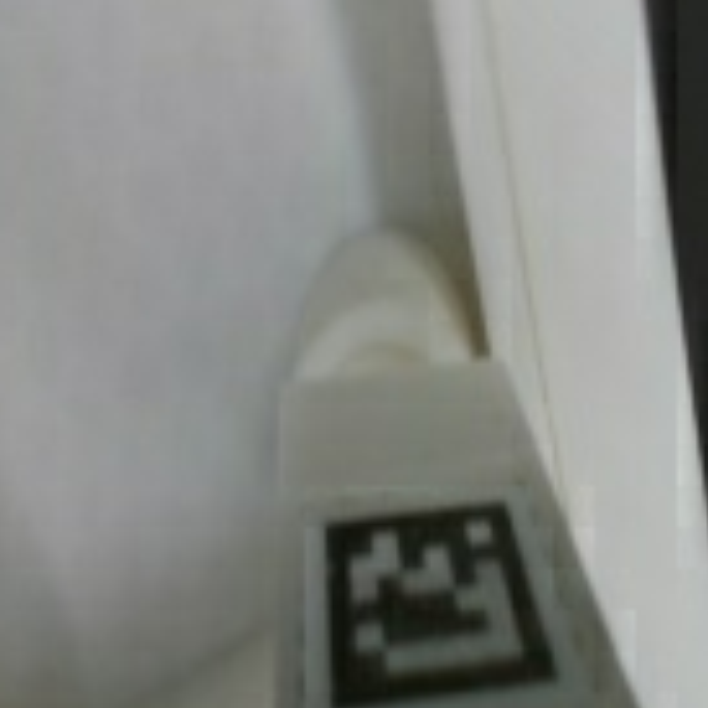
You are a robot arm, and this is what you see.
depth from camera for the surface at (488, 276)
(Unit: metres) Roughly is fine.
~0.12 m

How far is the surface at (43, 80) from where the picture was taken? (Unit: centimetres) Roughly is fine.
~14 cm

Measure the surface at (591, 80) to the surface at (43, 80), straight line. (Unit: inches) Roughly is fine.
~4 in

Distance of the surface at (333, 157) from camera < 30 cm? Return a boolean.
True

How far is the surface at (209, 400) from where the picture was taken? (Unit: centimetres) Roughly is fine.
~15 cm

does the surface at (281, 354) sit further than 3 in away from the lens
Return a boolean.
True

